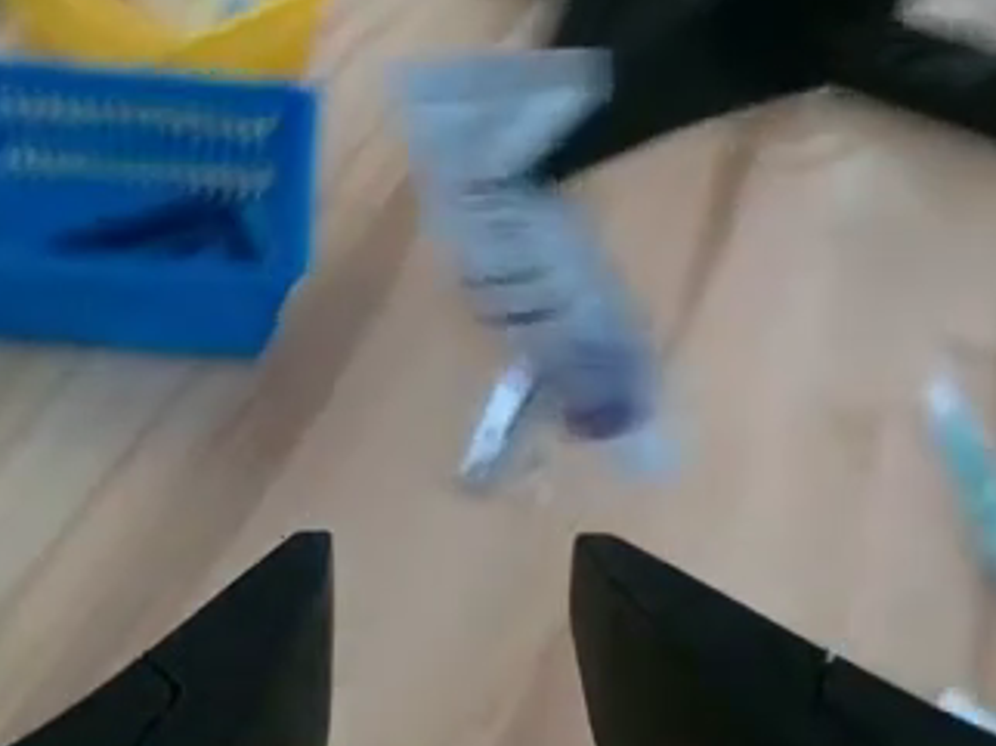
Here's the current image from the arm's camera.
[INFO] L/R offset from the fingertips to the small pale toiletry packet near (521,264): Right 1.6 centimeters
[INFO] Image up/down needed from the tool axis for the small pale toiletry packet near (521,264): Up
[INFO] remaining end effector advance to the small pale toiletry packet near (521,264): 7.2 centimeters
